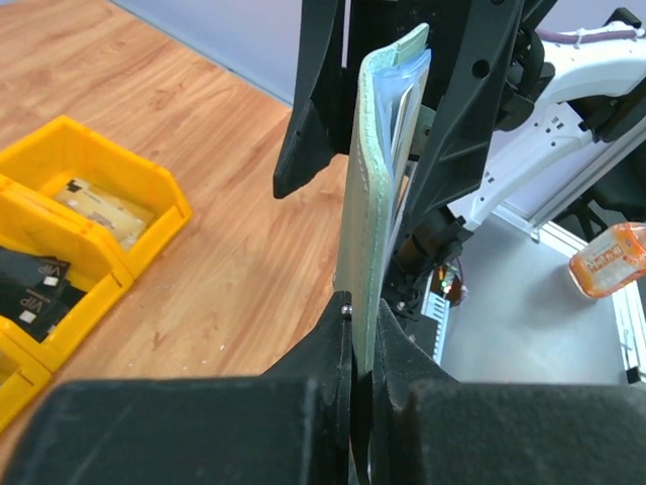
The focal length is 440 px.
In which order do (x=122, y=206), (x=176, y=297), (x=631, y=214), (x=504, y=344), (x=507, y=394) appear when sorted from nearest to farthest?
(x=507, y=394), (x=176, y=297), (x=122, y=206), (x=504, y=344), (x=631, y=214)

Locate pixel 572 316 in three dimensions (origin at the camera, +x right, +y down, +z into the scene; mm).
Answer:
(476, 141, 784)

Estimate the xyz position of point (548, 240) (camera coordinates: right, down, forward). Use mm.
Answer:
(487, -4, 895)

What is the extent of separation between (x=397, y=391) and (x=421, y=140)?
203mm

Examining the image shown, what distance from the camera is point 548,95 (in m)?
0.38

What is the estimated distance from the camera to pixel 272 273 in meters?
0.61

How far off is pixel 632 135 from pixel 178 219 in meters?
0.76

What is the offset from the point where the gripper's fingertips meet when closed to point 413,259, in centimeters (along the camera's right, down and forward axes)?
(12.5, 0.5, 50.9)

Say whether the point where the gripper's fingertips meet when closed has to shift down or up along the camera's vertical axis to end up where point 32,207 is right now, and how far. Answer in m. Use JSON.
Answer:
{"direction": "up", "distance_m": 0.055}

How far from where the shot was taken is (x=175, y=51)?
2.676ft

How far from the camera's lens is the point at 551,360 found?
2.287 ft

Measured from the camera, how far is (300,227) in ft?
2.22

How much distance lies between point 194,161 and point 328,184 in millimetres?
218

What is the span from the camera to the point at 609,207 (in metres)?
2.02

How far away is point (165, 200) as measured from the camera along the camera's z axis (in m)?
0.57

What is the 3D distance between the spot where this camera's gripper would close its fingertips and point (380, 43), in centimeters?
15.1

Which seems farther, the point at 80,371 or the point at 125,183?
the point at 125,183

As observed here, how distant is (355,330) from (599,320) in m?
0.90

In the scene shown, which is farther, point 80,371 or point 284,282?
point 284,282

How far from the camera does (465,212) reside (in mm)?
568

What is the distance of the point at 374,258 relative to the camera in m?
0.09

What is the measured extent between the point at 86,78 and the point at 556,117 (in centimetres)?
68.0

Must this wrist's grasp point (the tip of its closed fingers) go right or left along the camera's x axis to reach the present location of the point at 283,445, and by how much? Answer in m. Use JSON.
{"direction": "left", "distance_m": 0.018}

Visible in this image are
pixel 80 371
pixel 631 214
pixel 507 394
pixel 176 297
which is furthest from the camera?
pixel 631 214

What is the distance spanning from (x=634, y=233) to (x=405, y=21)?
74.4cm

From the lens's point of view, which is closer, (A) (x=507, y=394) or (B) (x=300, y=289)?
(A) (x=507, y=394)

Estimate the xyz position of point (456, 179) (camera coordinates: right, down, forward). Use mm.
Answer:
(69, -32, 218)
